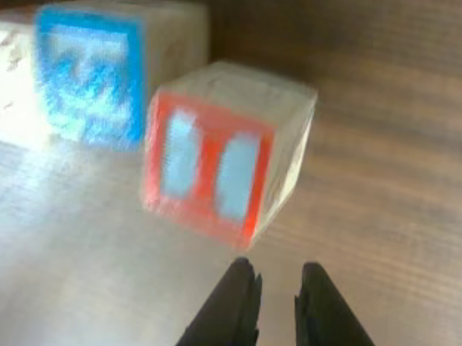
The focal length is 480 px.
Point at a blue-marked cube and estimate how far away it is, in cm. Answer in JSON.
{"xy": [119, 43], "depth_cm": 10.5}
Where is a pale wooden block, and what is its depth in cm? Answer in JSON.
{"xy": [230, 113], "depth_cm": 10.0}
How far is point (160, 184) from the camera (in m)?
0.111
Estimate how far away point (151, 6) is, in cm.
12.4
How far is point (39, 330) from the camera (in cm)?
20.0
